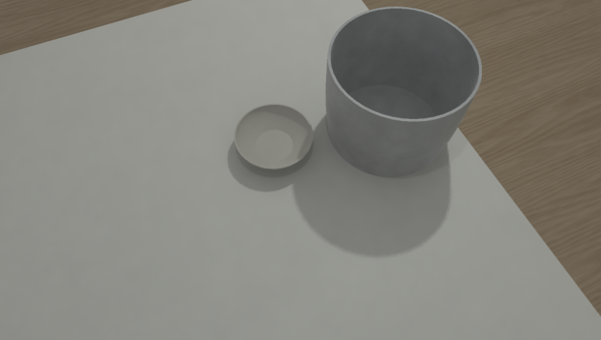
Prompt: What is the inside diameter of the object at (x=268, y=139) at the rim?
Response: Around 88 mm

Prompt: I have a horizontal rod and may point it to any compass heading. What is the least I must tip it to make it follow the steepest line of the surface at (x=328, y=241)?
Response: Around 0 degrees

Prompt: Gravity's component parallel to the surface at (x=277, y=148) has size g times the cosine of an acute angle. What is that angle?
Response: Around 90 degrees

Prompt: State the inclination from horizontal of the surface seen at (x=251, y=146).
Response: Around 32 degrees

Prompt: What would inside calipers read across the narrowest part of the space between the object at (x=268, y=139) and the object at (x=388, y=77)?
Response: Around 19 mm

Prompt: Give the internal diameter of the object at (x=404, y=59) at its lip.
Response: Around 152 mm

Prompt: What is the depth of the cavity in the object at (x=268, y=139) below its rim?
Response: Around 22 mm

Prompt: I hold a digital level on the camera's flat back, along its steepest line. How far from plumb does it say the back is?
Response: Around 59 degrees

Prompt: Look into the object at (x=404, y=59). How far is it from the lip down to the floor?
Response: Around 119 mm

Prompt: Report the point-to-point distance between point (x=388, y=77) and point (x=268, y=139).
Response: Around 176 mm

